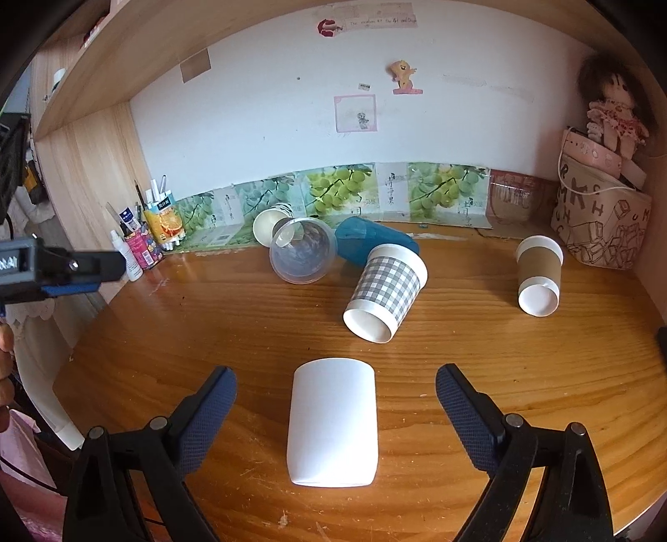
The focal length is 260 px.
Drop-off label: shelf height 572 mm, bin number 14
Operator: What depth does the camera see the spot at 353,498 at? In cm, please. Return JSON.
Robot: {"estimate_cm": 14.8}
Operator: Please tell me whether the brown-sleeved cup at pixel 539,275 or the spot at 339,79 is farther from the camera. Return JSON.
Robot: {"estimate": "spot at 339,79"}
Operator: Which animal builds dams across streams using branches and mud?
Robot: The beaver
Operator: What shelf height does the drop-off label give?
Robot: 572 mm
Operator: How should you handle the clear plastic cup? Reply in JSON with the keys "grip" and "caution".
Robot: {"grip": "light, even pressure on the sides", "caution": "thin plastic can crumple or crack if squeezed hard"}
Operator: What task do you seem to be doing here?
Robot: Picking up or sorting cups
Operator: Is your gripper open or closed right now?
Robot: Your gripper is open, with its two fingers spread apart.
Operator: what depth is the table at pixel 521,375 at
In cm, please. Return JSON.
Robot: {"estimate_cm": 19.5}
